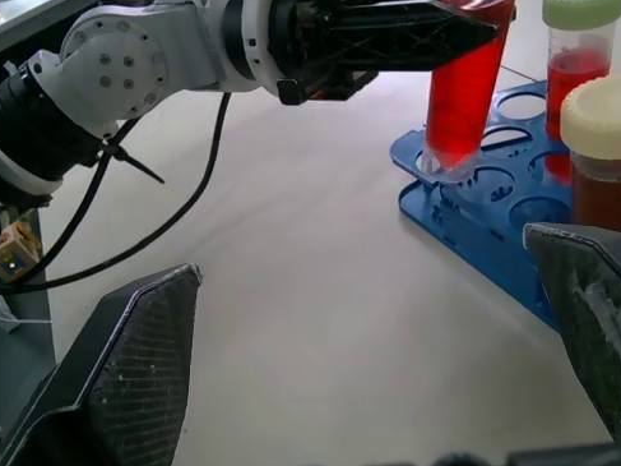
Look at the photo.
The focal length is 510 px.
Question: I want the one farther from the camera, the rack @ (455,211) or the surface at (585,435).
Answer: The rack @ (455,211).

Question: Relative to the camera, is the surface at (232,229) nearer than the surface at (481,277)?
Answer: Nope.

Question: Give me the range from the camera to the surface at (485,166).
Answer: 26.7 cm.

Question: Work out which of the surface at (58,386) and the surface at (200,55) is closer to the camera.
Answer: The surface at (58,386).

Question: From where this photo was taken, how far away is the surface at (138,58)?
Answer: 26.1 cm.

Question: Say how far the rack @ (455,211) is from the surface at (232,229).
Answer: 14.6 cm.

